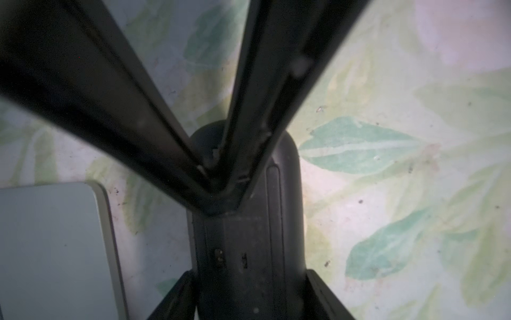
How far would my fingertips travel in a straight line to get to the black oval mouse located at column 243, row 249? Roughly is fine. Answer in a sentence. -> The black oval mouse located at column 243, row 249 lies roughly 33 millimetres from the fingertips.
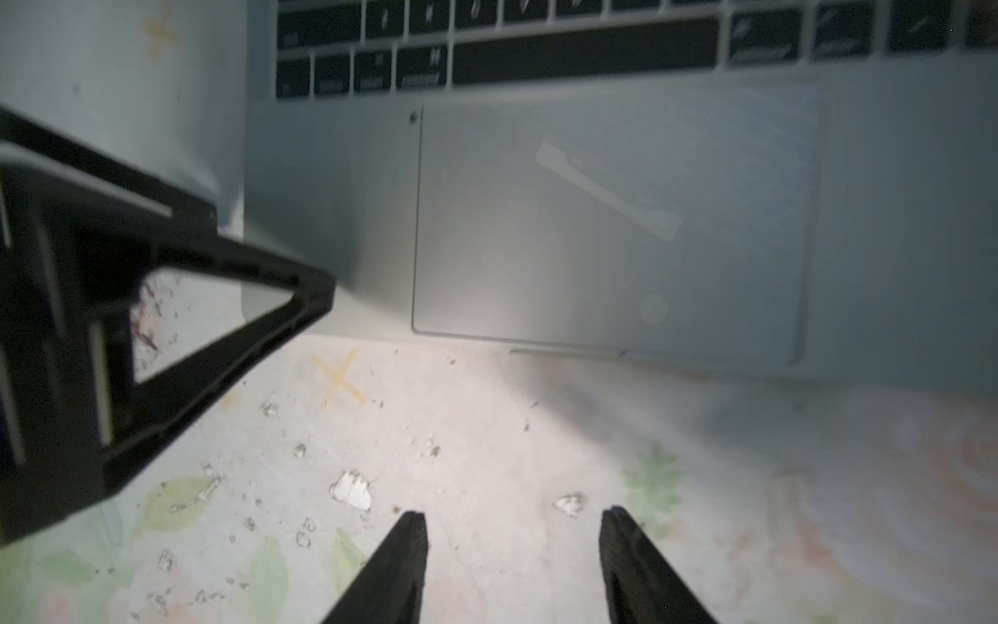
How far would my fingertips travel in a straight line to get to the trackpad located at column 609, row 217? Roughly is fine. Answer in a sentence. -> The trackpad located at column 609, row 217 lies roughly 99 millimetres from the fingertips.
